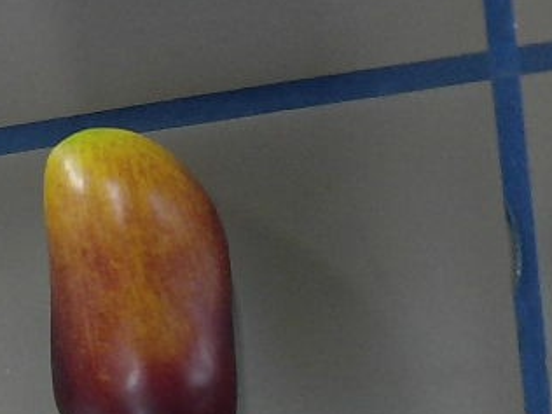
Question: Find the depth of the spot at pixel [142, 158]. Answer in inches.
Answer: 10.4 inches

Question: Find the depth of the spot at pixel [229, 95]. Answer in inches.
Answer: 12.1 inches

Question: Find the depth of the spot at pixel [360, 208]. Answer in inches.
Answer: 12.4 inches

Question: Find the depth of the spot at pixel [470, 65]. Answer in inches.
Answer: 12.3 inches

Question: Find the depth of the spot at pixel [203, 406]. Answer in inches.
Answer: 10.2 inches

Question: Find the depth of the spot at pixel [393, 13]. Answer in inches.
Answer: 12.2 inches

